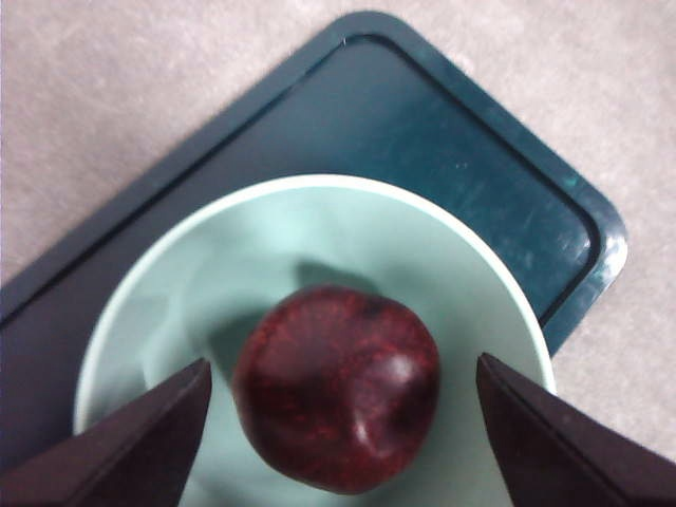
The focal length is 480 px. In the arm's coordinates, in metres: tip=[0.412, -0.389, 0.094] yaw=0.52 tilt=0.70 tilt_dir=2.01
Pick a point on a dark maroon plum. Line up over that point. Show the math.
Dark maroon plum: at (338, 391)
Going straight down, the gripper lands at: (349, 369)
Error right in the picture ≈ -0.003 m
Error up in the picture ≈ -0.005 m
Picture right, in the arm's axes = (cos(yaw), sin(yaw)) = (cos(0.52), sin(0.52)) = (0.868, 0.497)
Picture up, in the arm's axes = (-sin(yaw), cos(yaw)) = (-0.497, 0.868)
Move = error right × picture right + error up × picture up = -0.003 × (0.868, 0.497) + (-0.005) × (-0.497, 0.868) = (0.000, -0.006) m
Goal = tip + move = (0.412, -0.389) + (0.000, -0.006) = (0.412, -0.395) m
Length of the move = √(0.000² + (-0.006)²) = 0.006 m
Already lined up (within 0.02 m)? 0.006 < 0.02, so yes
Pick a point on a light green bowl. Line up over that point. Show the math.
Light green bowl: at (316, 210)
Going straight down, the gripper lands at: (349, 369)
Error right in the picture ≈ -0.009 m
Error up in the picture ≈ 0.052 m
Picture right, in the arm's axes = (cos(yaw), sin(yaw)) = (cos(0.52), sin(0.52)) = (0.868, 0.497)
Picture up, in the arm's axes = (-sin(yaw), cos(yaw)) = (-0.497, 0.868)
Move = error right × picture right + error up × picture up = -0.009 × (0.868, 0.497) + 0.052 × (-0.497, 0.868) = (-0.034, 0.041) m
Goal = tip + move = (0.412, -0.389) + (-0.034, 0.041) = (0.378, -0.348) m
Length of the move = √((-0.034)² + 0.041²) = 0.053 m
Already lined up (within 0.02 m)? 0.053 ≥ 0.02, so no
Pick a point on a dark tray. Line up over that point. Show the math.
Dark tray: at (423, 117)
Going straight down, the gripper lands at: (349, 369)
Error right in the picture ≈ 0.036 m
Error up in the picture ≈ 0.114 m
Picture right, in the arm's axes = (cos(yaw), sin(yaw)) = (cos(0.52), sin(0.52)) = (0.868, 0.497)
Picture up, in the arm's axes = (-sin(yaw), cos(yaw)) = (-0.497, 0.868)
Move = error right × picture right + error up × picture up = 0.036 × (0.868, 0.497) + 0.114 × (-0.497, 0.868) = (-0.025, 0.117) m
Goal = tip + move = (0.412, -0.389) + (-0.025, 0.117) = (0.387, -0.272) m
Length of the move = √((-0.025)² + 0.117²) = 0.120 m
Already lined up (within 0.02 m)? 0.120 ≥ 0.02, so no
